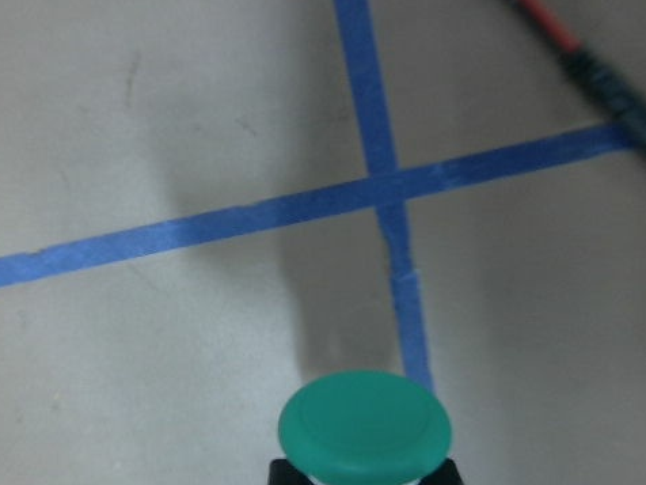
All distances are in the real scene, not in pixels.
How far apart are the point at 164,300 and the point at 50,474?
8.6cm

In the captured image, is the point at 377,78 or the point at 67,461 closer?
the point at 377,78

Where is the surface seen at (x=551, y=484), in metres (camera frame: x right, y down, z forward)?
(0.090, 0.095, 0.245)

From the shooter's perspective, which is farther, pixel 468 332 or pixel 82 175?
pixel 468 332

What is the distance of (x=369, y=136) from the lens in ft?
0.665

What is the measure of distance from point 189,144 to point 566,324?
0.475 ft

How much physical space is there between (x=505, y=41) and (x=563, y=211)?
0.059m

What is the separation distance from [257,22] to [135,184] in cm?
6.4

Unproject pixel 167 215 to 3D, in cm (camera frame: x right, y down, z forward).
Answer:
(-5.1, -0.9, 20.7)

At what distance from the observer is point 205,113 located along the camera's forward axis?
198 millimetres

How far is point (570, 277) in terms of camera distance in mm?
220

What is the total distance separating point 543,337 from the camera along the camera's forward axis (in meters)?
0.226

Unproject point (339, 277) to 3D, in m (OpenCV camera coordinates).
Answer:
(0.006, 0.012, 0.216)

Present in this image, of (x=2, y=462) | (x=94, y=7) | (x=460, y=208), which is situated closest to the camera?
(x=94, y=7)

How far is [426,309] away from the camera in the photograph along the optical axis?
8.71 inches

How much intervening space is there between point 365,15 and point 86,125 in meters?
0.093

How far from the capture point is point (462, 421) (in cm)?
23.5

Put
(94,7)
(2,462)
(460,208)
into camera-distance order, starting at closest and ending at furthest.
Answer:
(94,7) → (460,208) → (2,462)

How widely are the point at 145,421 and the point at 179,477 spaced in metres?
0.027

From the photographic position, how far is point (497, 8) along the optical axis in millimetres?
193

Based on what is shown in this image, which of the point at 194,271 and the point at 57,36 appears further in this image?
the point at 194,271

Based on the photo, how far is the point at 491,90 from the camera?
20.0 centimetres

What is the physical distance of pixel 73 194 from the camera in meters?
0.204
